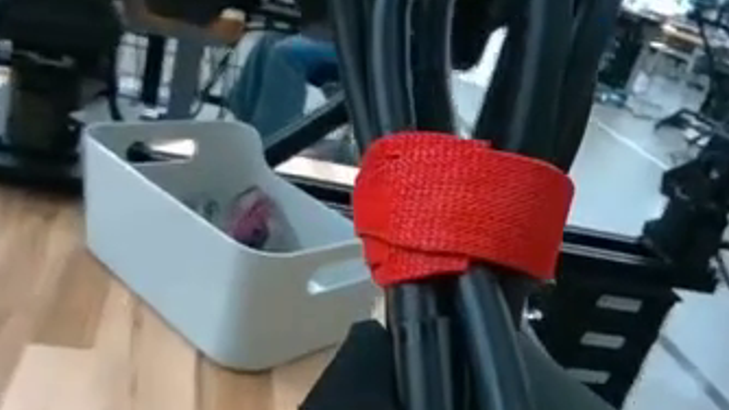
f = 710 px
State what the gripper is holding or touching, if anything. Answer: nothing that can be clearly seen
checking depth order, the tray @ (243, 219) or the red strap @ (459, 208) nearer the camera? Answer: The red strap.
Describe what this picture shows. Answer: A bundle of black cables wrapped with a red strap is close to the camera, with a white bin on a wooden surface and a blurry workspace behind it.
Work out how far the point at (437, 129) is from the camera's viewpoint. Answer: 97 mm.
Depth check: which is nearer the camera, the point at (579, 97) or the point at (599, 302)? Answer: The point at (579, 97).
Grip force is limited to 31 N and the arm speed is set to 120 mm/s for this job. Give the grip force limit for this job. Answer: 31 N
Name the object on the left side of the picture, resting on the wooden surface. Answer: a white plastic bin
